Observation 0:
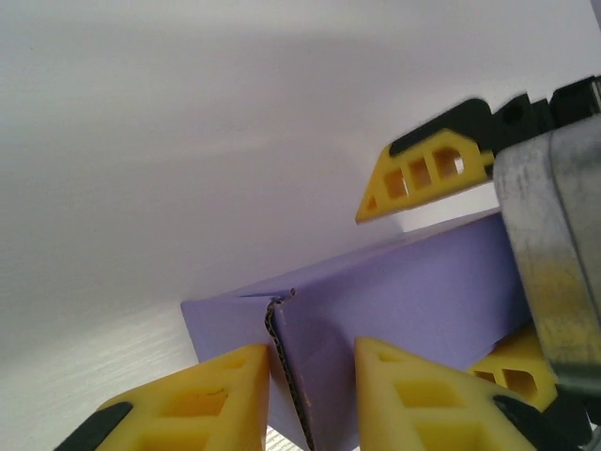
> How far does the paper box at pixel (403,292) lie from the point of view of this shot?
10.6 cm
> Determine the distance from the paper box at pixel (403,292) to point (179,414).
6.6 cm
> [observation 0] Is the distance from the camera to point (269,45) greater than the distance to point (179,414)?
yes
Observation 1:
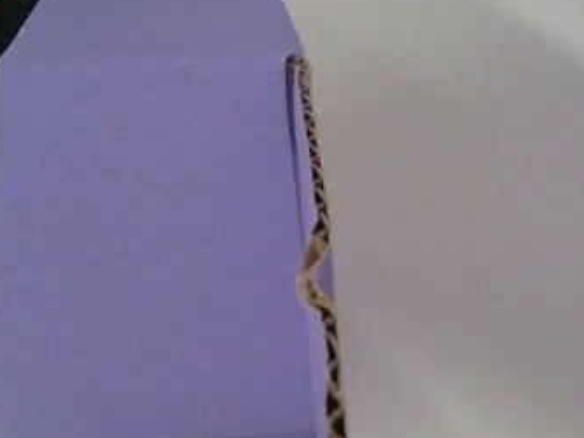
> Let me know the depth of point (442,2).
38.7 cm
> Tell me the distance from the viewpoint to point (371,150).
34.6 cm
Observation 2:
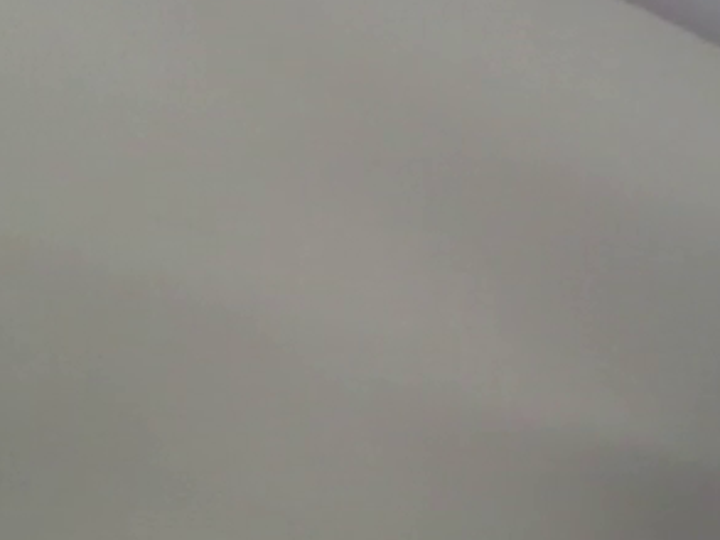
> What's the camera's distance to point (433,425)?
34.0 cm
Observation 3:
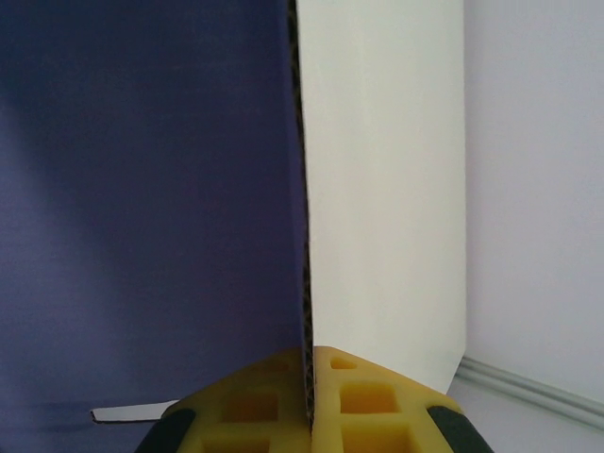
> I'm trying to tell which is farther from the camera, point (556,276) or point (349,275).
point (556,276)
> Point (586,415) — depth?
48.5 cm
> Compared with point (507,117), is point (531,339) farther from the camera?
yes
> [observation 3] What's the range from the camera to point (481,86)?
39.8 cm
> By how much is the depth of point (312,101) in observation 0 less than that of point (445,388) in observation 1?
4.6 cm
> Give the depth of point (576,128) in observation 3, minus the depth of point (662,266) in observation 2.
-9.8 cm
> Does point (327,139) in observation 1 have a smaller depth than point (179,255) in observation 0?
no
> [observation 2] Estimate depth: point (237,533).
27.8 cm
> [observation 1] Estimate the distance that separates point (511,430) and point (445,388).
3.1 cm
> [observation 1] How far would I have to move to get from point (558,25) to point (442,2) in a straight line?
6.5 cm
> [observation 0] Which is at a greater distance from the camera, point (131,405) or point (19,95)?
point (19,95)
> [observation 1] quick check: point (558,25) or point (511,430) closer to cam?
point (511,430)
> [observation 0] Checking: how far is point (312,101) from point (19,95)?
14.9 cm
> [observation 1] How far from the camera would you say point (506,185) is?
31.8 cm
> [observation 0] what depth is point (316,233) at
21.5 cm
